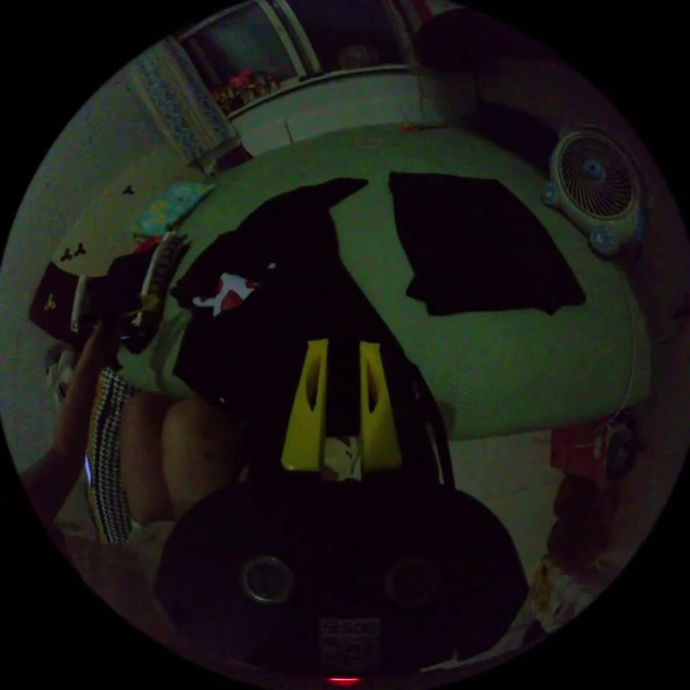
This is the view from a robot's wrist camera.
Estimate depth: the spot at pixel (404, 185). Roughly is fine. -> Roughly 40 centimetres.
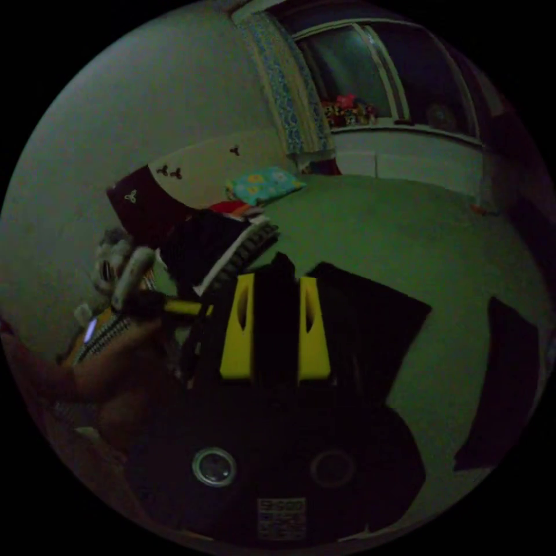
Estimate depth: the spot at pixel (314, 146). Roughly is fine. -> Roughly 138 centimetres.
